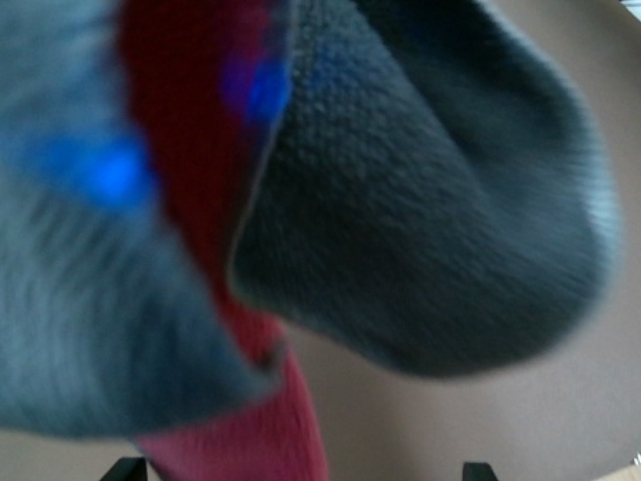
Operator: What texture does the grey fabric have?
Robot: The grey fabric has a soft, fuzzy, slightly ribbed texture.
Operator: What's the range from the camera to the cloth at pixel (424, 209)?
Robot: 12.1 cm
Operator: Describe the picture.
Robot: A blurry close-up shows grey and red or pink fabric hanging in front of a plain beige-grey surface, with bright blue light spots on the fabric.
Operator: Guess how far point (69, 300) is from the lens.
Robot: 11.2 cm
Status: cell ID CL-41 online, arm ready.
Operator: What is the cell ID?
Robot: The cell ID is CL-41.
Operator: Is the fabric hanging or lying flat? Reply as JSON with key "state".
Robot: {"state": "hanging"}
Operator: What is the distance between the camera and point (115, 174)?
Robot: 10.9 cm
